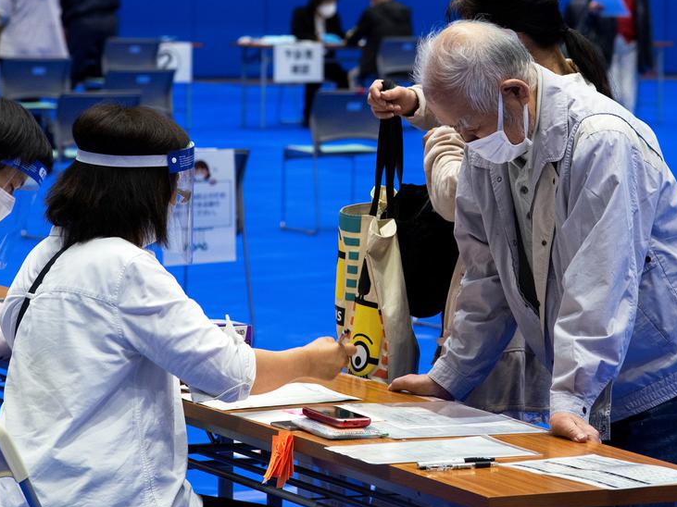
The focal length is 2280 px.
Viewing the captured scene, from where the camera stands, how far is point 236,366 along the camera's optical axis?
14.3 ft

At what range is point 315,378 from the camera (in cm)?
519

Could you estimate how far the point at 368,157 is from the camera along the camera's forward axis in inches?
941

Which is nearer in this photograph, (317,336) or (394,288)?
(394,288)

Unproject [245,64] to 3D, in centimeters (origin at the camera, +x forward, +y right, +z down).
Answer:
(2895, -118, -241)

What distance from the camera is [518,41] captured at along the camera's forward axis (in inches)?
185

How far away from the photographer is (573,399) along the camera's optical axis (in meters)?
4.51

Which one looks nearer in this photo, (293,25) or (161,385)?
(161,385)

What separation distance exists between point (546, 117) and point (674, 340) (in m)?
0.53

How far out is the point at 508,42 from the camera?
4630 millimetres

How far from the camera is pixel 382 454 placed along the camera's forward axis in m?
4.30

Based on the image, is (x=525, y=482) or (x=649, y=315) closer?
(x=525, y=482)

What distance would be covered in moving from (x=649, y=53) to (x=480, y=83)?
23.8 m

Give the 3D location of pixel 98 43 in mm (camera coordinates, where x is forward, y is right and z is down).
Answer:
(25331, -2669, -2345)

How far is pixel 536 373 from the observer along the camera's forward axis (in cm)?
557

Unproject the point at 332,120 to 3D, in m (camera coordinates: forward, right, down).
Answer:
(16.83, -0.05, -0.98)

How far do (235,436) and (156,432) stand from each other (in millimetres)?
611

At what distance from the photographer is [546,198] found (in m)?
4.75

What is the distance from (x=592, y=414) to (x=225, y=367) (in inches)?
32.4

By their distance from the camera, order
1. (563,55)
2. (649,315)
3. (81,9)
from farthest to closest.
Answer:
(81,9)
(563,55)
(649,315)

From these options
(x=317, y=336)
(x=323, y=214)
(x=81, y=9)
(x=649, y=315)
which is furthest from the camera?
(x=81, y=9)

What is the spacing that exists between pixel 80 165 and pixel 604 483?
4.03 ft

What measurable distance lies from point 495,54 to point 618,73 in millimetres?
24071
